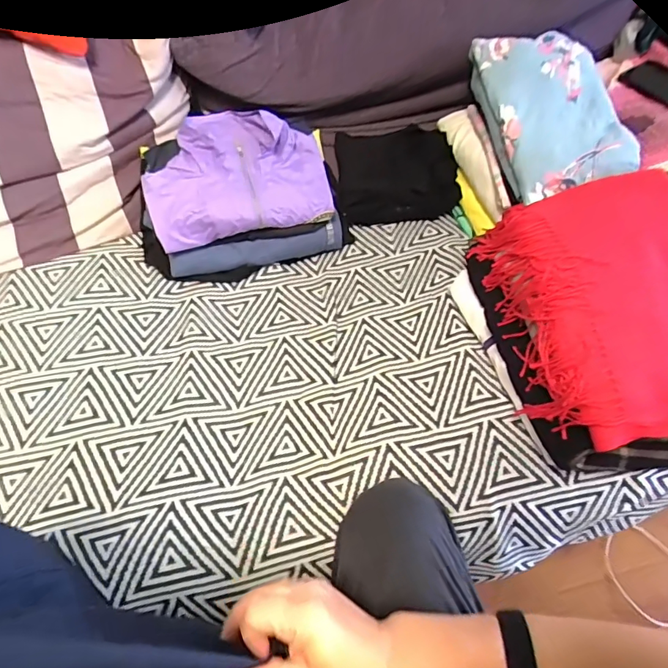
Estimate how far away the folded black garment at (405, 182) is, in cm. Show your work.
Opposite edges: (336, 190), (460, 190)
Physical span ≈ 23.7 cm
Apparent span = 460 − 336 = 124 px
Focal length ≈ 470 px
Depth = focal length × physical span / apparent span = 470 × 23.7 / 124 = 89.8 cm
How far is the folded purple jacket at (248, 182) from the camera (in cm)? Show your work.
Opposite edges: (142, 193), (321, 155)
Physical span ≈ 30.3 cm
Apparent span = √((321 − 142)² + (193 − 155)²) = 183 px
Depth = focal length × physical span / apparent span = 470 × 30.3 / 183 = 77.8 cm
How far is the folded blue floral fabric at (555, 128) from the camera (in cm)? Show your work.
Opposite edges: (480, 38), (543, 199)
Physical span ≈ 25.9 cm
Apparent span = √((543 − 480)² + (199 − 38)²) = 173 px
Depth = focal length × physical span / apparent span = 470 × 25.9 / 173 = 70.4 cm
